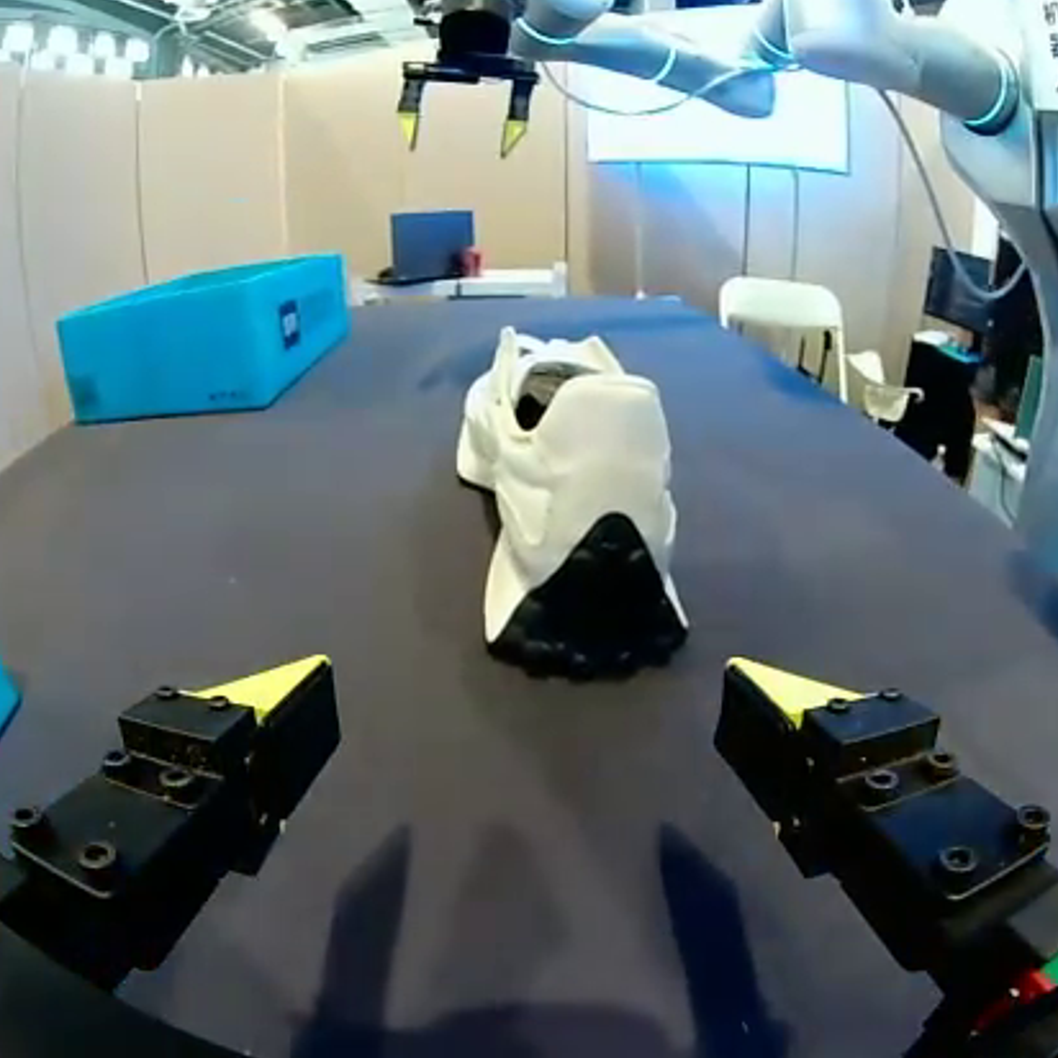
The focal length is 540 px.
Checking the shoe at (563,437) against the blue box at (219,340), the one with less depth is the shoe.
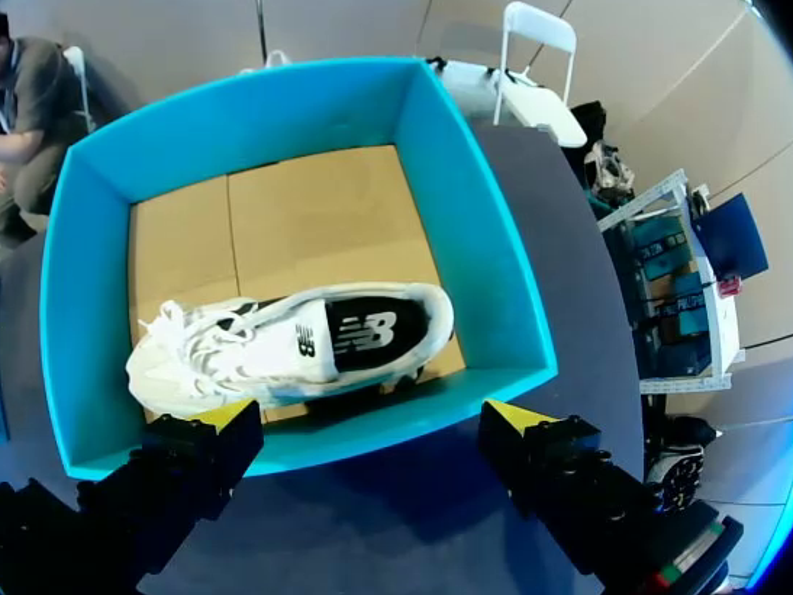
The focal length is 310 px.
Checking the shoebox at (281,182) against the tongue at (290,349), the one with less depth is the tongue.
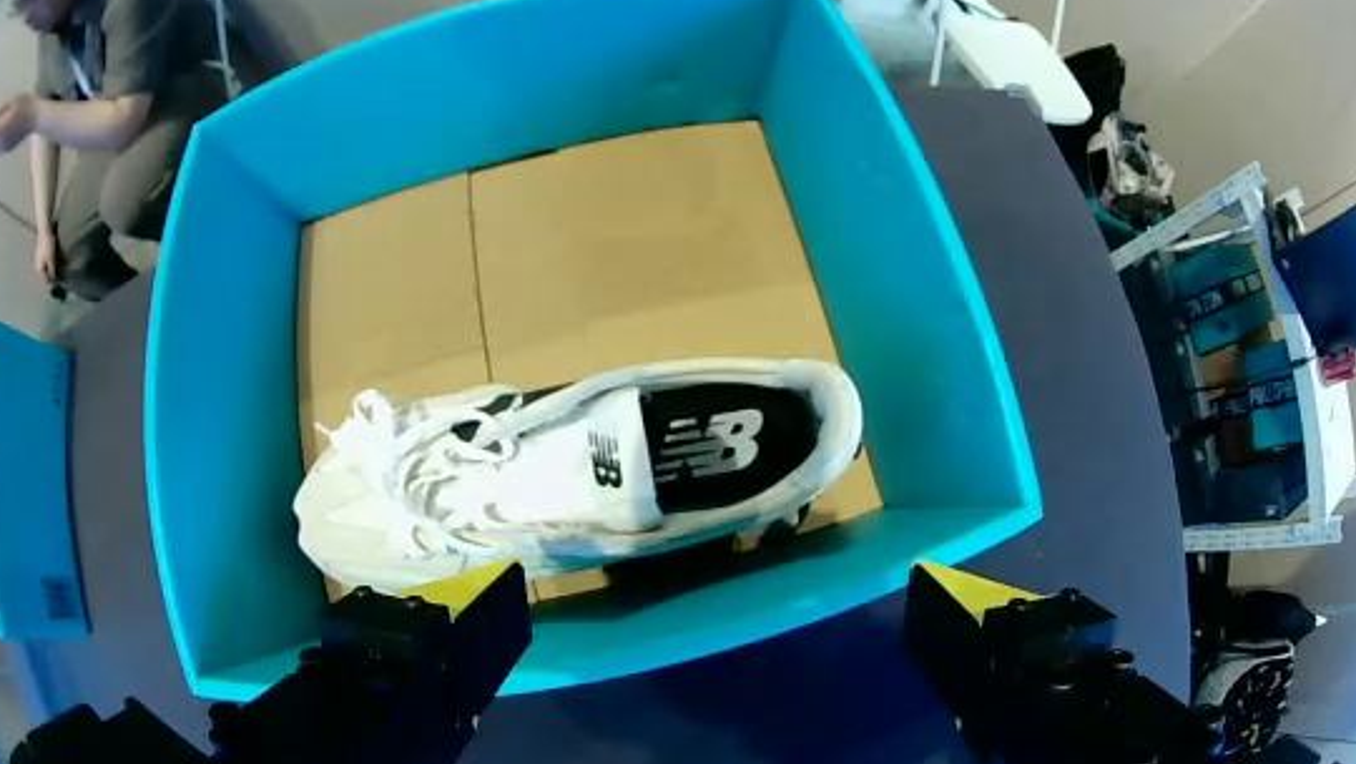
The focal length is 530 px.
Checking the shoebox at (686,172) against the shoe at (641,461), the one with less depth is the shoe.
